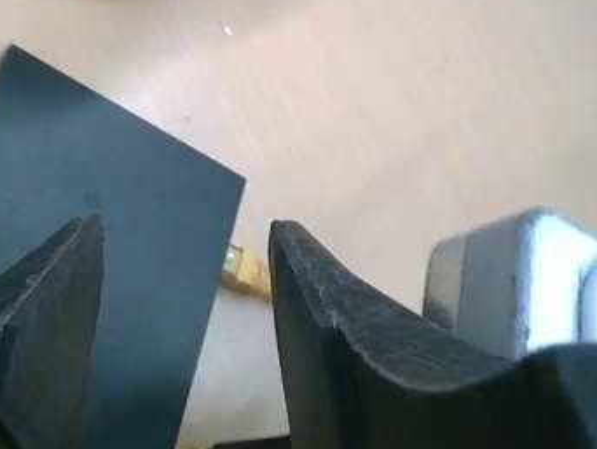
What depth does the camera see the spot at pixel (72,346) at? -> Its depth is about 12.2 cm.
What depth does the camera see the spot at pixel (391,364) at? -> Its depth is about 7.3 cm.
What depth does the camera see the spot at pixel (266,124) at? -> Its depth is about 30.0 cm.
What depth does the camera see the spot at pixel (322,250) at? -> Its depth is about 12.4 cm.
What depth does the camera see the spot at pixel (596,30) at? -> Its depth is about 53.9 cm.
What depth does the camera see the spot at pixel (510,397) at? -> Its depth is about 4.4 cm.
